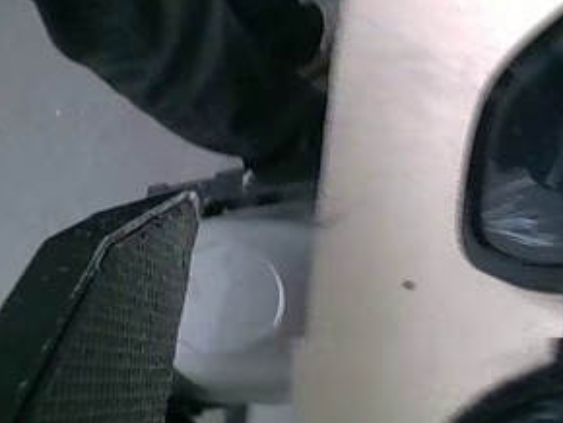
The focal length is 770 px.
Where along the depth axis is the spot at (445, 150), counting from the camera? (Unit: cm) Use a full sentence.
Looking through the camera, the spot at (445, 150) is about 17.2 centimetres away.
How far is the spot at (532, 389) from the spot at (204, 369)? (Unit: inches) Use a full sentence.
As the crow flies, the spot at (532, 389) to the spot at (204, 369) is 9.9 inches.
